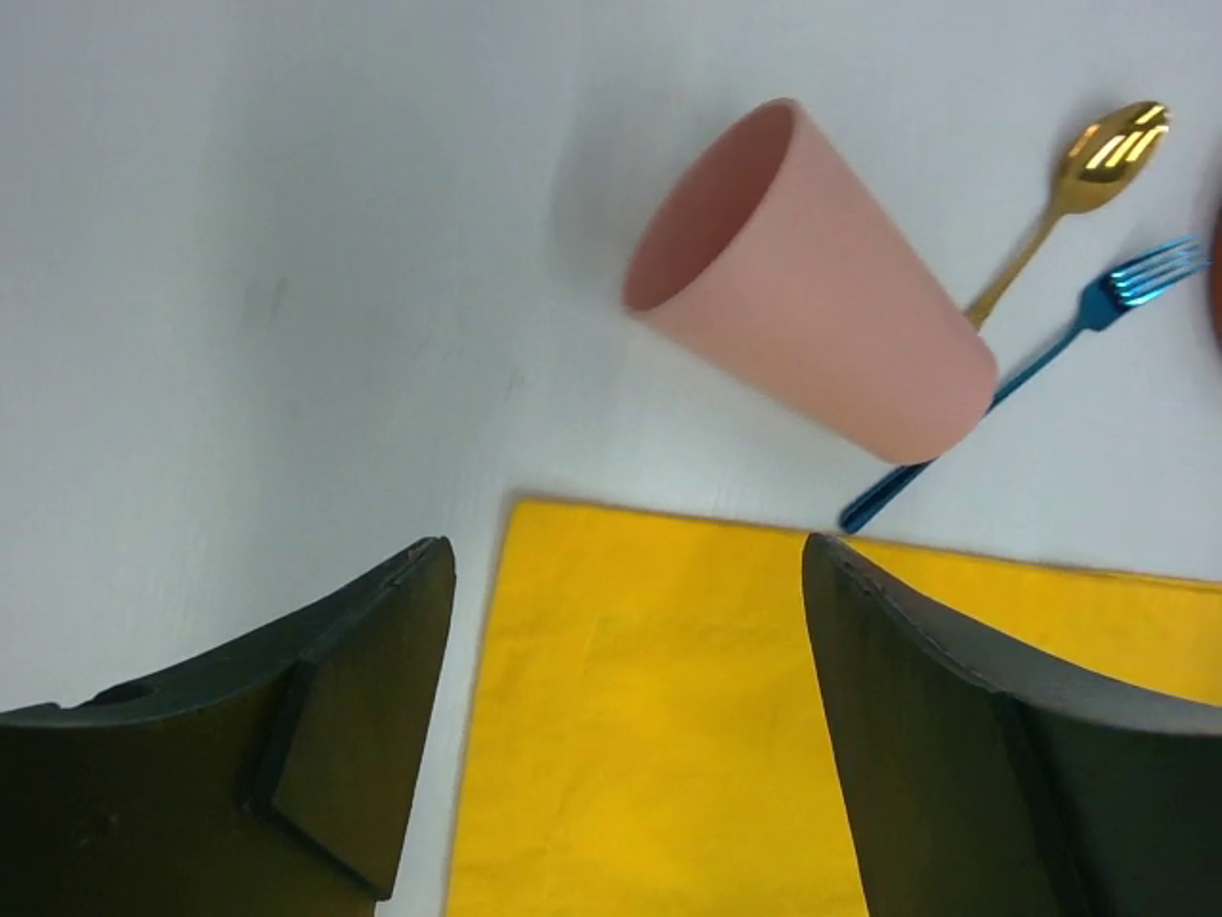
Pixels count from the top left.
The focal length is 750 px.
The segment joining the fork at pixel (1072,337) and the cup at pixel (820,289) has a length of 20.0 centimeters.
The width of the cup at pixel (820,289) is 7.1 centimeters.
The range from the camera to the fork at pixel (1072,337) is 35.3 centimeters.
The maximum extent of the cup at pixel (820,289) is roughly 14.3 centimeters.
The image puts the cup at pixel (820,289) at a depth of 22.7 centimeters.
